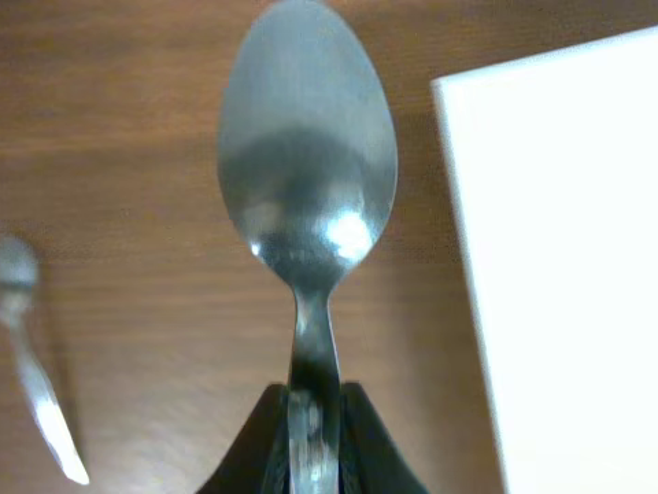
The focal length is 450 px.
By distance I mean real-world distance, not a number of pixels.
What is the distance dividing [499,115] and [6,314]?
0.254 meters

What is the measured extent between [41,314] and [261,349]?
0.381 feet

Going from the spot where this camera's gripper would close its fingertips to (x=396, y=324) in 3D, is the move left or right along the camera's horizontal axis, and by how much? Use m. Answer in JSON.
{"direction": "right", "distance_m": 0.036}

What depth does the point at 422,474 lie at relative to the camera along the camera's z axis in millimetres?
232

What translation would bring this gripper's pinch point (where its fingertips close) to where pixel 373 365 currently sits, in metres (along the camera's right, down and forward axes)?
(0.025, 0.025, 0.128)

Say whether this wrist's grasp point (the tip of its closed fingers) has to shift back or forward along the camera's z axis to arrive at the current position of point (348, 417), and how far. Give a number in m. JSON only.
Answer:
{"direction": "back", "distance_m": 0.020}

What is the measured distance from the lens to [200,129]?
210 millimetres

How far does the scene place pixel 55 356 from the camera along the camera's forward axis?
229 mm

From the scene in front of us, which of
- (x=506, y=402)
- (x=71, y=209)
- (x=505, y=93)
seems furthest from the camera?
(x=71, y=209)

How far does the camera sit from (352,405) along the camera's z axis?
0.079 meters

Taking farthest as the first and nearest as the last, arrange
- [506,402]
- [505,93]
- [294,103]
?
[506,402], [505,93], [294,103]

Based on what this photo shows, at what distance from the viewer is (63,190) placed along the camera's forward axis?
8.53 inches

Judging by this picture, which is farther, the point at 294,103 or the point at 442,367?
the point at 442,367

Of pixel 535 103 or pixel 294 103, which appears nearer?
pixel 294 103

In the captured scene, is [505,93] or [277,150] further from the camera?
[505,93]

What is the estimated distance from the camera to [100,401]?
0.762 feet

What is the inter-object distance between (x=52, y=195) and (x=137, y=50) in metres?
0.083

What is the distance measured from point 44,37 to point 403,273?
0.206 m

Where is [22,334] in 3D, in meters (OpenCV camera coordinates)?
(-0.161, 0.046, 0.228)

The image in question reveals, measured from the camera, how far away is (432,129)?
20.6cm

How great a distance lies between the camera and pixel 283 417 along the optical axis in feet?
0.249

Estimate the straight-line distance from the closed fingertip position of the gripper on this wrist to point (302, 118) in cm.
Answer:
5.9

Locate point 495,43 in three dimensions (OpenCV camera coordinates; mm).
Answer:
(74, -90, 198)

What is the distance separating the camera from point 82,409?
0.233 m

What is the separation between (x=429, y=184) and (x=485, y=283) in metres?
0.054

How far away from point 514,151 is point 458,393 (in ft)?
0.402

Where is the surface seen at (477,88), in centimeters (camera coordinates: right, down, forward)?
(5.3, -5.6, 15.8)
